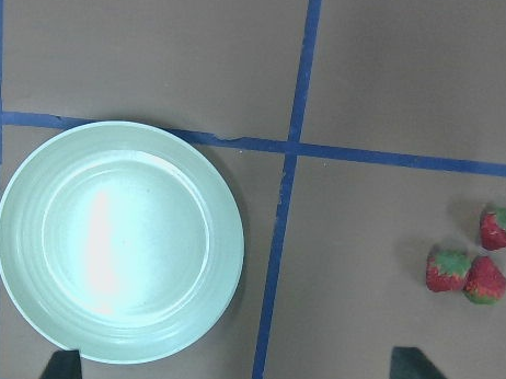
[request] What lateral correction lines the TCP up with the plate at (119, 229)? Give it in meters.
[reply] Left: 0.082 m
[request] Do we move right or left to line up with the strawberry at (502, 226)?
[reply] Right
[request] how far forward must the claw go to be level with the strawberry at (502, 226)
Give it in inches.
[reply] Roughly 9.8 in
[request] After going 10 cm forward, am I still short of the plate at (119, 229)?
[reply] Yes
